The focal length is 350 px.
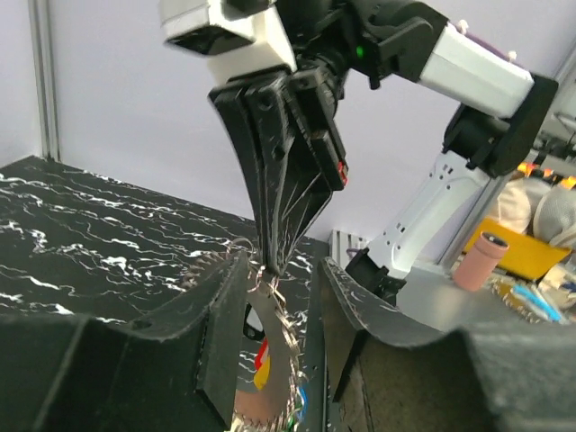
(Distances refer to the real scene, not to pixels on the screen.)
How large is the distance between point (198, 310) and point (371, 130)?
736 mm

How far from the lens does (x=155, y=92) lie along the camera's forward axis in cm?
77.3

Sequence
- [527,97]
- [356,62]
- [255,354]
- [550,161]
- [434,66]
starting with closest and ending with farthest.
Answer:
[356,62] → [434,66] → [527,97] → [255,354] → [550,161]

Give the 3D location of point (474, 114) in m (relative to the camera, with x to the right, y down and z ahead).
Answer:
(0.236, -0.133, 0.442)

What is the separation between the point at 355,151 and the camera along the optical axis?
2.576 ft

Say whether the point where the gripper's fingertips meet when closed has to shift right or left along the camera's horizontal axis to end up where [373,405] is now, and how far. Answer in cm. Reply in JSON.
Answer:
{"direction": "right", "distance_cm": 1.8}

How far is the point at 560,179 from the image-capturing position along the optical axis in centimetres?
93.1

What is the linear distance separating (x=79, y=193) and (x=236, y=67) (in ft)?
2.182

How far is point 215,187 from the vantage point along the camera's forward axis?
2.842 feet

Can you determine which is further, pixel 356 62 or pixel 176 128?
pixel 176 128

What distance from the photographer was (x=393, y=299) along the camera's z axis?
0.561m

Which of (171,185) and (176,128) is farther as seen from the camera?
(171,185)

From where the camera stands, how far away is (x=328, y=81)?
0.266m

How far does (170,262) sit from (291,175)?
0.467 meters

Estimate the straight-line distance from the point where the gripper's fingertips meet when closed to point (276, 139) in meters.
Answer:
0.101

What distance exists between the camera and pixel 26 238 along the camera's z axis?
1.948 ft

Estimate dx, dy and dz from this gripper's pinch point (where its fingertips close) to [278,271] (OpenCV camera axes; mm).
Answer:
(-5, 15, 86)

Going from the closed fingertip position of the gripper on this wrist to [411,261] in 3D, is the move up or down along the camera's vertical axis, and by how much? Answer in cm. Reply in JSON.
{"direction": "down", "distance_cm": 4.5}

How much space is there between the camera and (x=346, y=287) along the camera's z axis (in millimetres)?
103

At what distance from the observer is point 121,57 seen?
74.5 cm

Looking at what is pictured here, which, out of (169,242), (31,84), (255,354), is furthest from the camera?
(31,84)

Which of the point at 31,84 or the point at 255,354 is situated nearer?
the point at 255,354

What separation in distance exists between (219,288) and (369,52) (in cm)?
25.5

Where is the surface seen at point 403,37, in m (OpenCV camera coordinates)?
(0.091, -0.145, 0.278)

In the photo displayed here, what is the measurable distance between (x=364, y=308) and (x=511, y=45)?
0.781 m

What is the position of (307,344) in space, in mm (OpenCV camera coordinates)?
(30, 205, 574)

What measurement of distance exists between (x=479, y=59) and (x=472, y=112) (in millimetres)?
106
